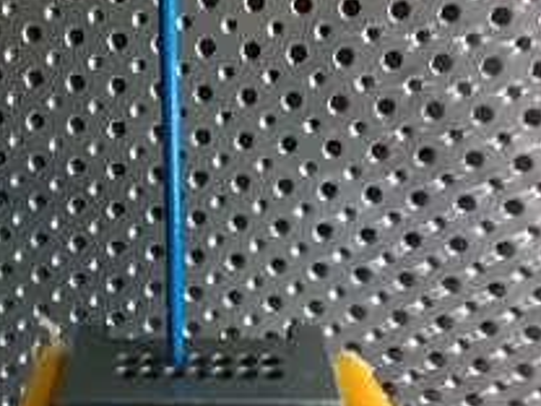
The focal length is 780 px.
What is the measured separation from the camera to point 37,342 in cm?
40.5

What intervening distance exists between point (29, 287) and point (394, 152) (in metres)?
0.194

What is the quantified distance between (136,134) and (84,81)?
34 millimetres

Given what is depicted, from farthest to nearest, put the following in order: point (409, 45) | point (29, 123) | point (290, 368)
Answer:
point (29, 123), point (409, 45), point (290, 368)

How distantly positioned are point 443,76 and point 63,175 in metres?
0.179

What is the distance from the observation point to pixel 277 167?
365 millimetres

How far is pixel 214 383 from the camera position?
11.2 cm

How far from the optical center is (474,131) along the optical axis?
1.160 feet

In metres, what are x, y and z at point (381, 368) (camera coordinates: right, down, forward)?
(0.055, 0.082, 0.392)

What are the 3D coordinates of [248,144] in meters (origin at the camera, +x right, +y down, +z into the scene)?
(-0.010, -0.027, 0.366)

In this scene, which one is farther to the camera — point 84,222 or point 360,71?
point 84,222

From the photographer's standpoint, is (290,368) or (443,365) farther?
(443,365)

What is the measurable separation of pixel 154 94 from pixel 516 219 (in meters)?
0.172

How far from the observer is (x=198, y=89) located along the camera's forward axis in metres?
0.361

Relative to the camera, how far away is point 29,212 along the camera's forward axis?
0.382m

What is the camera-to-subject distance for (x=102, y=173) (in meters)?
0.373

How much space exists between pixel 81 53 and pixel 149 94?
36 mm

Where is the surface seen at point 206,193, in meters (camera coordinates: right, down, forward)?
(-0.030, -0.004, 0.372)

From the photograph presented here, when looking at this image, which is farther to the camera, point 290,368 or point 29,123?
point 29,123

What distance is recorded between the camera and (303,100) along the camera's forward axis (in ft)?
1.163

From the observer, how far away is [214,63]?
353 millimetres

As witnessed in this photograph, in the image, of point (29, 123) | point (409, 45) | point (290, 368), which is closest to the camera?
point (290, 368)

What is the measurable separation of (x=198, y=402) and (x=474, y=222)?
27.7 centimetres
